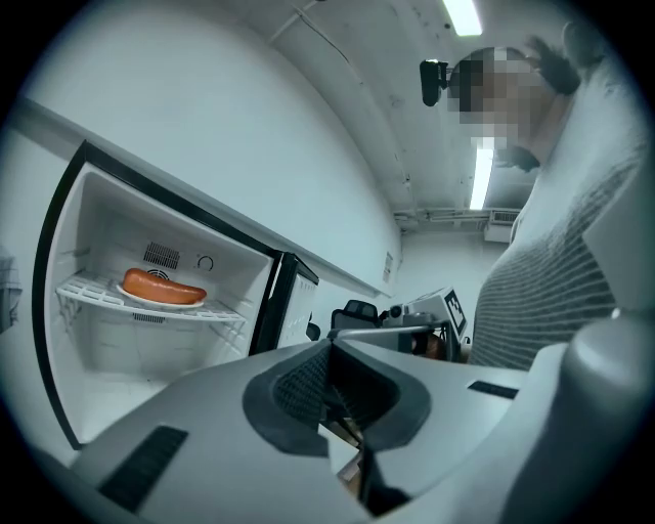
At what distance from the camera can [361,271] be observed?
7.016 feet

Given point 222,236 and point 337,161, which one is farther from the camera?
point 337,161

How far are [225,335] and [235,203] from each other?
79.2 centimetres

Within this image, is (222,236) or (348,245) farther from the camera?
(348,245)

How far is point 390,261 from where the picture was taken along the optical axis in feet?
10.735

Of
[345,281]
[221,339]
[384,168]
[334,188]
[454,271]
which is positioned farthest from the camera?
[454,271]

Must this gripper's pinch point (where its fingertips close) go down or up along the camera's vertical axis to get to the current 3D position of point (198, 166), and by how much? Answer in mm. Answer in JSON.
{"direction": "up", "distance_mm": 583}

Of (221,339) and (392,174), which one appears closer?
(221,339)

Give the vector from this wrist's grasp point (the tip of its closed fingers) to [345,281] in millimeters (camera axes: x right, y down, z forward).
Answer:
(208, 198, 1814)

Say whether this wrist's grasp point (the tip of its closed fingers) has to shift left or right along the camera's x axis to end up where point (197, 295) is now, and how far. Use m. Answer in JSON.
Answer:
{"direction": "left", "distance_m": 0.274}

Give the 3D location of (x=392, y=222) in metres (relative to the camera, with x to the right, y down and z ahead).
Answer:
(1.525, -0.940, 3.453)

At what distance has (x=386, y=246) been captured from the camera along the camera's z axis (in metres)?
3.031

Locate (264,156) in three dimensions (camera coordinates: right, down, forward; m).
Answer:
(-0.455, -0.761, 0.933)

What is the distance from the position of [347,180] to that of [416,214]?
248.8 centimetres

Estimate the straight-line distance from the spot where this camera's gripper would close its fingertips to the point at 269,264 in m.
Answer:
0.281

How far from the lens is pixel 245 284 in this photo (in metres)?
0.351

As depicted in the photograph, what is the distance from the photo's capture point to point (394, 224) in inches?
142.87

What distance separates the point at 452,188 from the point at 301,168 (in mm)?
3125

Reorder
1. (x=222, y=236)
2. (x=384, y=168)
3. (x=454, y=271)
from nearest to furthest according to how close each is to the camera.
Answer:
1. (x=222, y=236)
2. (x=384, y=168)
3. (x=454, y=271)

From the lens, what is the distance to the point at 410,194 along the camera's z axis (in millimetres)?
2884

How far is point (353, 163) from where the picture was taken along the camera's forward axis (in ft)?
6.497

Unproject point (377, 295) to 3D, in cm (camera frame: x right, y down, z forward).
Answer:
(95.9, 65.3, 291.6)

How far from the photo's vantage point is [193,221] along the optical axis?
18.7 cm

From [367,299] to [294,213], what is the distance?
1.931 meters

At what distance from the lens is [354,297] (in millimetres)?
2129

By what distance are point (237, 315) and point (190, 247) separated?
0.232 meters

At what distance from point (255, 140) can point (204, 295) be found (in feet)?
3.677
